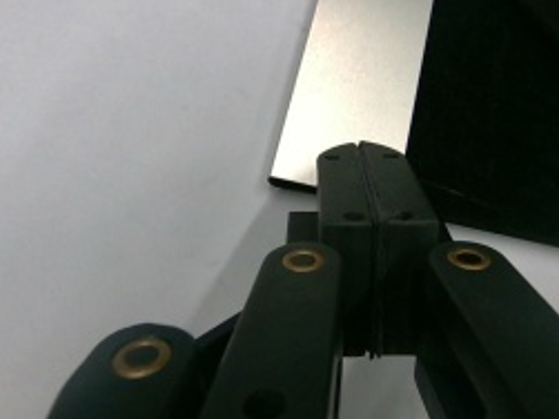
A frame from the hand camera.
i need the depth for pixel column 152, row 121 12.1 centimetres
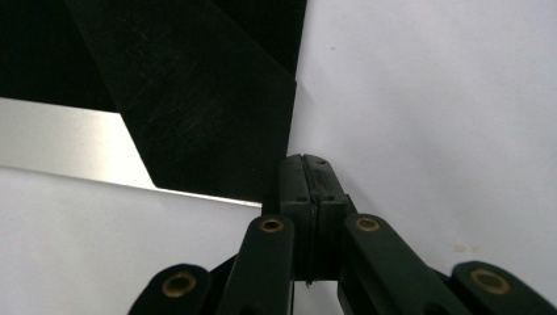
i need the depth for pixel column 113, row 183 11.7 centimetres
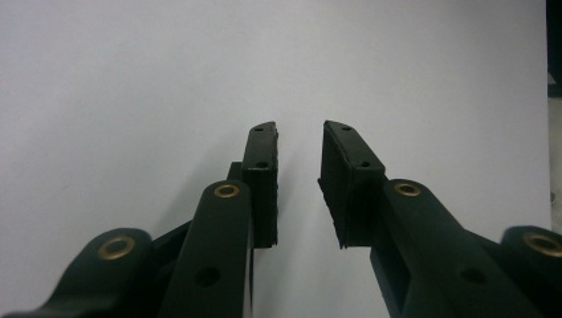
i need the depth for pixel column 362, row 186 7.8 centimetres
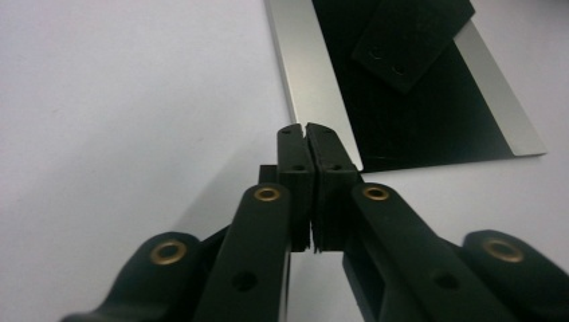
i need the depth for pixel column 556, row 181 17.9 centimetres
